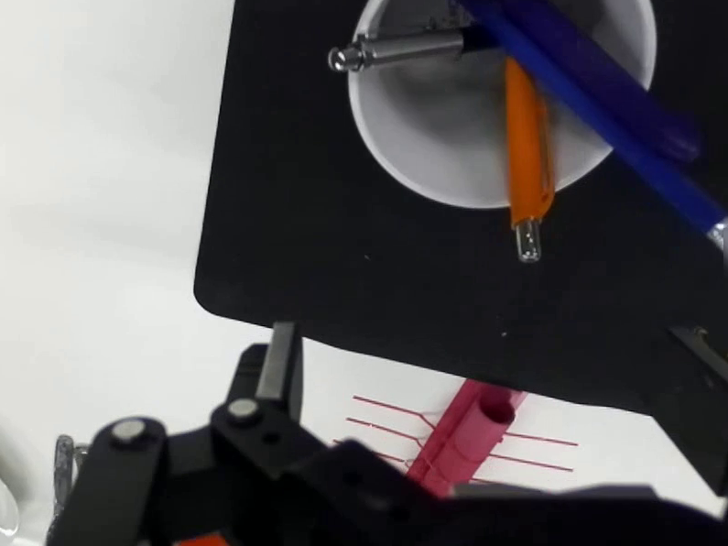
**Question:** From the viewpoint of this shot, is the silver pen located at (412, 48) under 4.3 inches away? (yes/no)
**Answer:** no

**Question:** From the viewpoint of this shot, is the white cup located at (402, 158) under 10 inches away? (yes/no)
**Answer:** yes

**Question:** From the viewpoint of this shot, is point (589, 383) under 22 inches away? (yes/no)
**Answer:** yes

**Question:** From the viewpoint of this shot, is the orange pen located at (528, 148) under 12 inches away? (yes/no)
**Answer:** yes

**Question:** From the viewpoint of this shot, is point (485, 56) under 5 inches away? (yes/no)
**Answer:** no

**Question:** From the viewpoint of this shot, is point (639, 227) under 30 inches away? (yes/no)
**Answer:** yes

